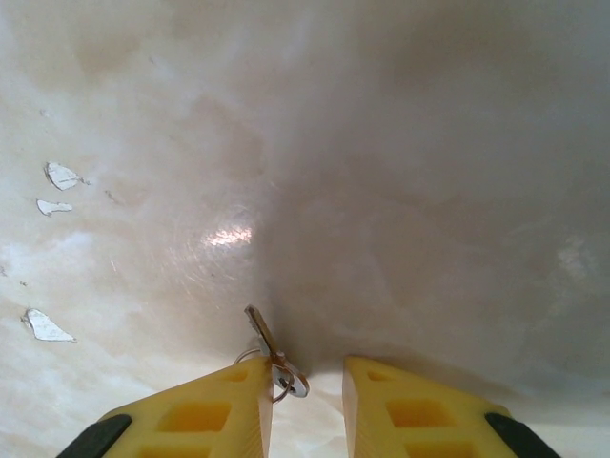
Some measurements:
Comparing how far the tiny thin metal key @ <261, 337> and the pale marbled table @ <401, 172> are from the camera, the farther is the tiny thin metal key.
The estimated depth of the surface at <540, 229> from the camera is 63 mm.
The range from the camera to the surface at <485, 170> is 61 mm.
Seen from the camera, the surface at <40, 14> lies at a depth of 69 mm.
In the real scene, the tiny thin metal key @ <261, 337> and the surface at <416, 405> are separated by 37 mm, point to point.
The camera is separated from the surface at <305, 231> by 75 mm.
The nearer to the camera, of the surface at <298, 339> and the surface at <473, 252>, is the surface at <473, 252>.
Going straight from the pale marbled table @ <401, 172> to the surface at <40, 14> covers 72 mm.
